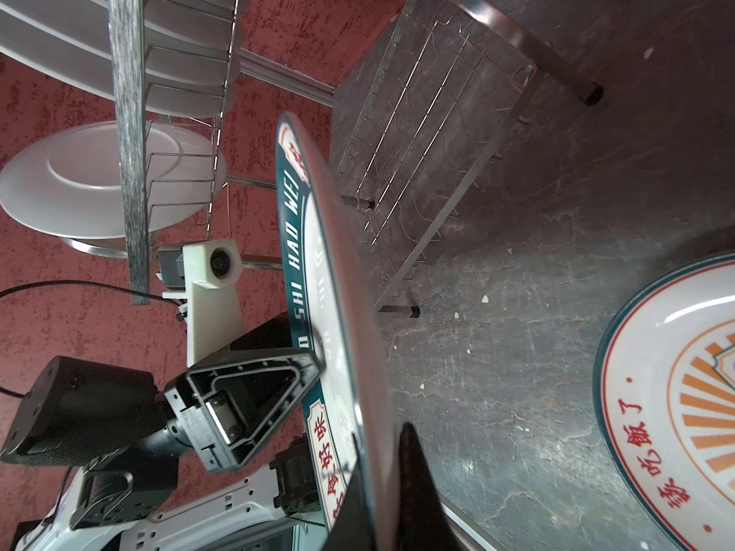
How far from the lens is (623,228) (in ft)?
0.77

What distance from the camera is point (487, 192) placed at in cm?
35.4

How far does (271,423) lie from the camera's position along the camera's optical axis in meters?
0.20

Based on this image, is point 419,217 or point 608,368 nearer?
point 608,368

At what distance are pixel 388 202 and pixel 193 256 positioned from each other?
0.37 meters

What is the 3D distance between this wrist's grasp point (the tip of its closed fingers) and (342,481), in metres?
0.08

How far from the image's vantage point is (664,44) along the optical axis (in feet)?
0.71

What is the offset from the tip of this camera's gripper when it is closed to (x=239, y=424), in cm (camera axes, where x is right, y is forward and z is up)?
(-8.5, 10.8, -3.9)

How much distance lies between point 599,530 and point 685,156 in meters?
0.28

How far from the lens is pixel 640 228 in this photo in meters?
0.23

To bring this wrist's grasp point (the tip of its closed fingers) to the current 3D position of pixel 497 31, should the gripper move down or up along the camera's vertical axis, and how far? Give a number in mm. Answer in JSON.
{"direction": "up", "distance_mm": 202}

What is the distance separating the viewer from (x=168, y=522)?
431 mm

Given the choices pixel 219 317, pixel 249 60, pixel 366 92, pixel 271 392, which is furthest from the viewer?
pixel 249 60

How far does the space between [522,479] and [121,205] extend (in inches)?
17.32

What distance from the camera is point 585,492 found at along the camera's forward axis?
251mm

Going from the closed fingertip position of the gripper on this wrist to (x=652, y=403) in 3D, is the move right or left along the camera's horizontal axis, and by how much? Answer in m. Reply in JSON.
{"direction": "right", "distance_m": 0.187}

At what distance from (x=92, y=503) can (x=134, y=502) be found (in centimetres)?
2.7

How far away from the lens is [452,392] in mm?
387

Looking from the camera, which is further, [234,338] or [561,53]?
[561,53]

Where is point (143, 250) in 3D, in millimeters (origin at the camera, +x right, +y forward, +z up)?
(-171, 248, 18)

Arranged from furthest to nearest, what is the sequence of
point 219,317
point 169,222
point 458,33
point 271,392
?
point 458,33, point 169,222, point 219,317, point 271,392

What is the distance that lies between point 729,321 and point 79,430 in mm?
407

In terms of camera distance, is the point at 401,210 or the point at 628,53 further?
the point at 401,210

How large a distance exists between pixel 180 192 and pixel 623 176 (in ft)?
1.25

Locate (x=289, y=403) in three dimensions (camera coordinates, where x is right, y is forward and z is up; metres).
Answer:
(-0.048, 0.196, -0.074)

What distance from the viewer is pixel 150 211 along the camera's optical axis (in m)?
0.25

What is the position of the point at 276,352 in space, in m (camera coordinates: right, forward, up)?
(-0.055, 0.194, -0.044)
